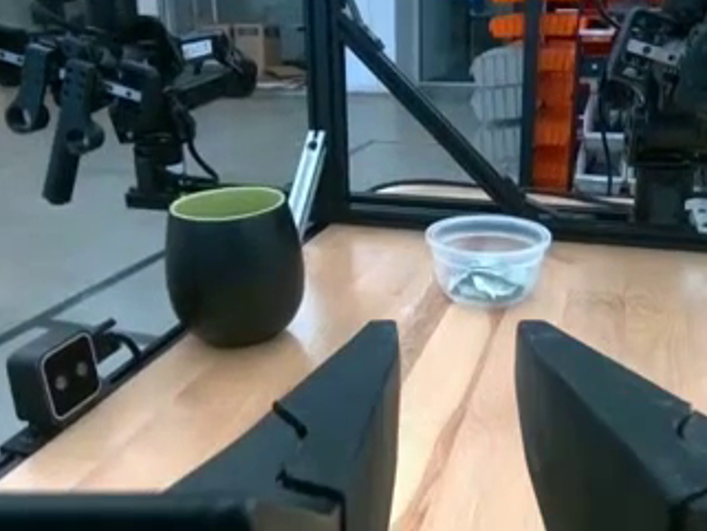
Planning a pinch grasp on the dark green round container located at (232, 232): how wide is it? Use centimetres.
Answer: 9.6 centimeters
